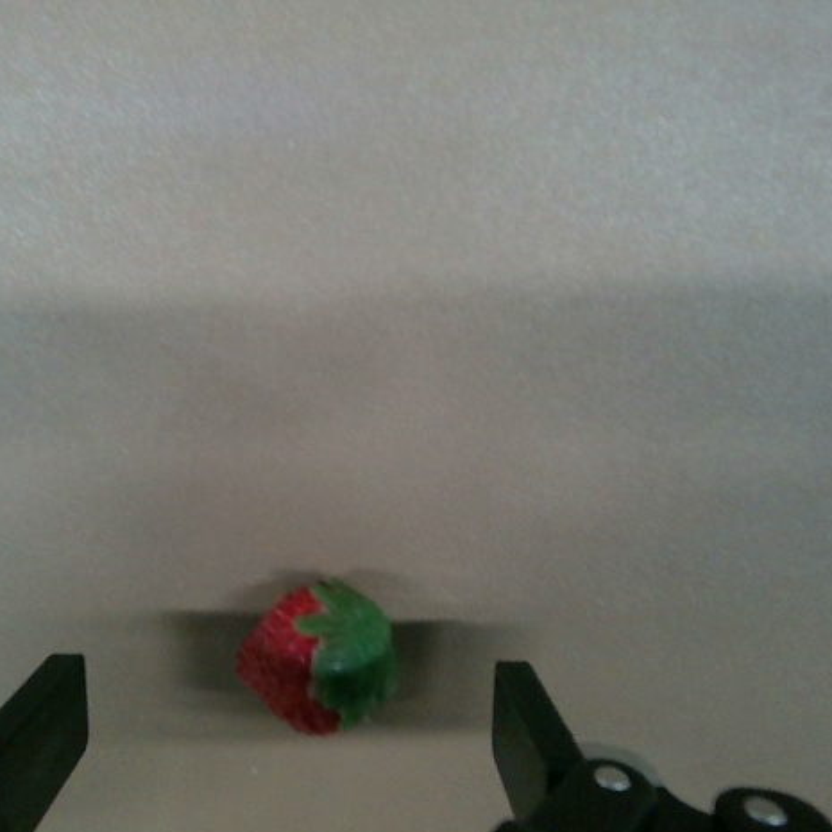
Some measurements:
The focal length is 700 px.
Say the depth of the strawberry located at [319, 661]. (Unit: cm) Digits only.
14
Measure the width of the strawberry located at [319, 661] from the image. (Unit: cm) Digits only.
3
